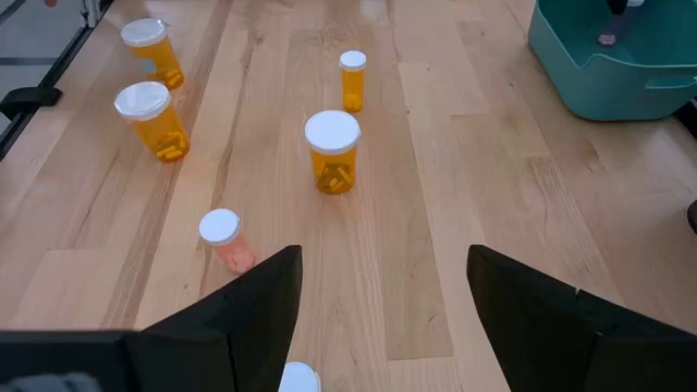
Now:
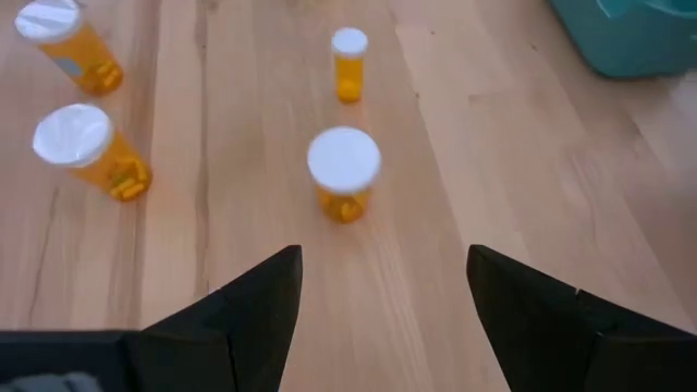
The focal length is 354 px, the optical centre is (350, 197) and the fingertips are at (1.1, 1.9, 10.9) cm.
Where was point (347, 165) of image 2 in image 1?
[334, 134]
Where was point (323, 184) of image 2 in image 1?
[315, 145]
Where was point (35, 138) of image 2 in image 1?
[117, 97]
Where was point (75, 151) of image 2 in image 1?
[142, 108]
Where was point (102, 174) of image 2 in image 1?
[155, 139]
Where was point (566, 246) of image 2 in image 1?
[519, 233]
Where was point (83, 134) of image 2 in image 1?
[150, 98]
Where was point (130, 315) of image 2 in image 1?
[147, 251]
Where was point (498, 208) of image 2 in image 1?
[464, 201]
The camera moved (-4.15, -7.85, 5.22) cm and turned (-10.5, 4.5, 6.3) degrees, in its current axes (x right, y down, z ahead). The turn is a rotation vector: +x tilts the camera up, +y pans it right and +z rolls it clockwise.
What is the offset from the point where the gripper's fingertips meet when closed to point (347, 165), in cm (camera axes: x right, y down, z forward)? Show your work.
Match in image 1: (334, 134)
Lens distortion: small
Without the rotation = (334, 134) rotated by (10.5, -4.5, -6.3) degrees = (293, 67)
Disparity in y = 67 - 165 = -98 px
Pixels from centre = 67 - 197 = -130 px
Depth = (focal length × move down - pixels from centre × move ahead) / disparity = (354 × (-7.85) - (-130) × 5.22) / (-98) = (-2778.9 - (-678.6)) / (-98) = -2100.3 / (-98) = 21.4 cm
Right of the camera = (x - centre x) × depth / focal length = (347 - 350) × 21.4 / 354 = -0.2 cm
Down from the camera = (y - centre y) × depth / focal length = (165 - 197) × 21.4 / 354 = -1.9 cm
Offset = (right, down, depth) - fingertips = (-0.2, -1.9, 21.4) - (1.1, 1.9, 10.9) = (-1.3, -3.8, 10.5) cm
Between the fingers? no
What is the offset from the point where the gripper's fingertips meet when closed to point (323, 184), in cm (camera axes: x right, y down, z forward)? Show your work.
Match in image 1: (315, 145)
Lens distortion: small
Without the rotation = (315, 145) rotated by (10.5, -4.5, -6.3) degrees = (275, 81)
Disparity in y = 81 - 184 = -103 px
Pixels from centre = 81 - 197 = -116 px
Depth = (focal length × move down - pixels from centre × move ahead) / disparity = (354 × (-7.85) - (-116) × 5.22) / (-103) = (-2778.9 - (-605.52)) / (-103) = -2173.38 / (-103) = 21.1 cm
Right of the camera = (x - centre x) × depth / focal length = (323 - 350) × 21.1 / 354 = -1.6 cm
Down from the camera = (y - centre y) × depth / focal length = (184 - 197) × 21.1 / 354 = -0.8 cm
Offset = (right, down, depth) - fingertips = (-1.6, -0.8, 21.1) - (1.1, 1.9, 10.9) = (-2.7, -2.7, 10.2) cm
Between the fingers? no
